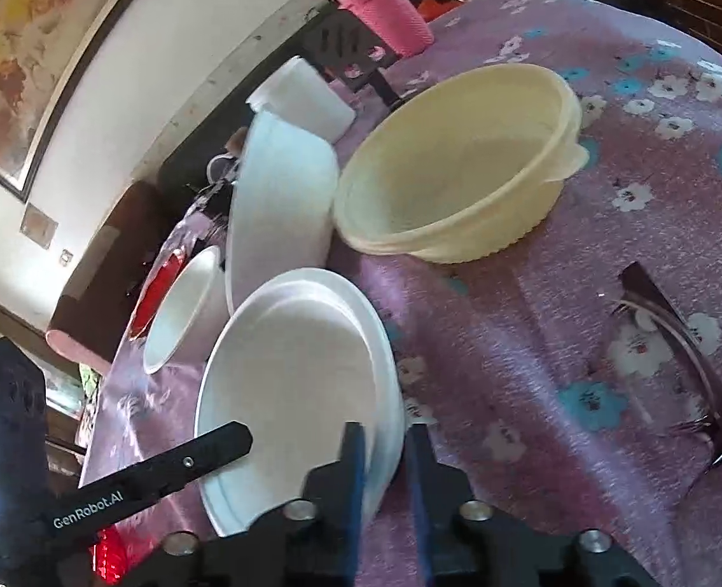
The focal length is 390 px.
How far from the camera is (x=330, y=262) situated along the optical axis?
280mm

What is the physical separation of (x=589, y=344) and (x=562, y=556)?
9.9 centimetres

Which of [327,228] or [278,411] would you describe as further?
[327,228]

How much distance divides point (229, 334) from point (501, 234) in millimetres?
148

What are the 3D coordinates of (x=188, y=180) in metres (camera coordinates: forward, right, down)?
(1.659, -0.806, -0.544)

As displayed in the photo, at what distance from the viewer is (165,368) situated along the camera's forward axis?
420 millimetres

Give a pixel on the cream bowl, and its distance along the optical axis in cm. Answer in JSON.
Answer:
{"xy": [457, 173], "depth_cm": 24.6}

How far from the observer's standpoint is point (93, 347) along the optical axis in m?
1.30

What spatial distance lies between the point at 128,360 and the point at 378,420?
580 millimetres

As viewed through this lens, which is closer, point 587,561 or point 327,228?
point 587,561

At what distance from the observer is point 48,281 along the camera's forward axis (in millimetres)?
2366

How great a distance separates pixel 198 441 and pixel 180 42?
6.150 feet

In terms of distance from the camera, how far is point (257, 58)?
1477 millimetres

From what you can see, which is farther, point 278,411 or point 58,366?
point 58,366

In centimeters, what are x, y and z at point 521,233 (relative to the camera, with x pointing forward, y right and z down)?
(17.9, 7.8, -3.1)

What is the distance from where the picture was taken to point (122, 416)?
0.45 m

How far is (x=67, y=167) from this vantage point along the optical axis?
1740 mm

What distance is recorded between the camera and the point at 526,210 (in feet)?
0.53
